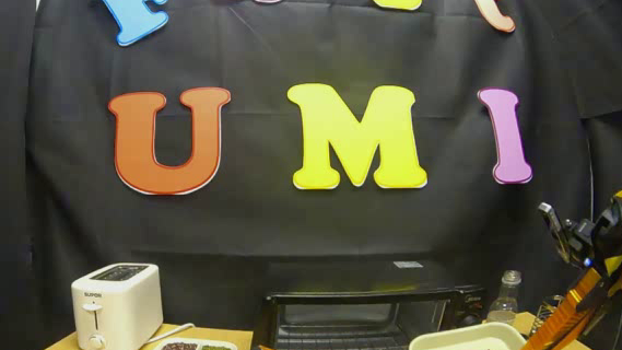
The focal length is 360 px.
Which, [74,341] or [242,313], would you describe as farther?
[242,313]

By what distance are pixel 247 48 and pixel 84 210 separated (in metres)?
0.621

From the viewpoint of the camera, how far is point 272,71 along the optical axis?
84.2 cm

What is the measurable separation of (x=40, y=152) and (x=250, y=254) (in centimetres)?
58.4

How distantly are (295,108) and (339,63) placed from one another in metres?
0.193

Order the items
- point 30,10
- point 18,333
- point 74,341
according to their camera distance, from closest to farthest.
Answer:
point 74,341 < point 18,333 < point 30,10

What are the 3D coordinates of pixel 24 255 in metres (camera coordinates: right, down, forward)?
(-0.666, 0.217, 0.604)

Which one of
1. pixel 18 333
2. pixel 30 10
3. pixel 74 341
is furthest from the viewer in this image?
pixel 30 10

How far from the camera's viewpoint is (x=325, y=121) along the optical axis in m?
0.816

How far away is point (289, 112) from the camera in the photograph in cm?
82.0

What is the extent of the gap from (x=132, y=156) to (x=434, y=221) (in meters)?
0.733

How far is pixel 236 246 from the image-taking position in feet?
2.402

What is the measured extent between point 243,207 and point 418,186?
0.414m

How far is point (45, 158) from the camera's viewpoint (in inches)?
26.01

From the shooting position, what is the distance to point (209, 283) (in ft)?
2.344

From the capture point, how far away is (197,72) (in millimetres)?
816

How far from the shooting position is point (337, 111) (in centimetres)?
82.5

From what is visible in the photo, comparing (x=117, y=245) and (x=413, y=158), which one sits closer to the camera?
(x=117, y=245)

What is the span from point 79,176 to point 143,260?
28.4 cm

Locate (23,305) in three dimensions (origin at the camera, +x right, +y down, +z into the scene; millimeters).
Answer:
(-669, 367, 576)

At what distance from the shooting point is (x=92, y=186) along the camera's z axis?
27.68 inches

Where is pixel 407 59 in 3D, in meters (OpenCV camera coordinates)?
(0.289, -0.347, 0.896)

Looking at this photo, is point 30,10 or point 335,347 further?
point 30,10
